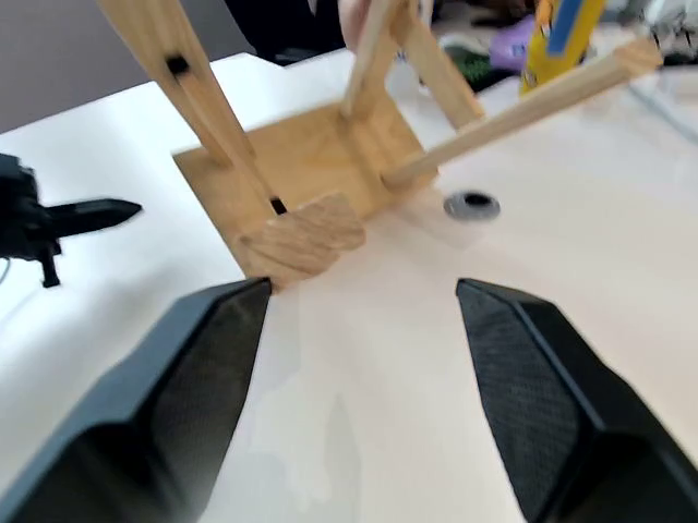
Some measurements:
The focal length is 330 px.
nearer the camera, pixel (203, 62) or pixel (361, 191)	pixel (203, 62)
Euclidean pixel (19, 460)–pixel (340, 114)	363 mm
range offset pixel (313, 160) behind pixel (19, 460)	96 mm
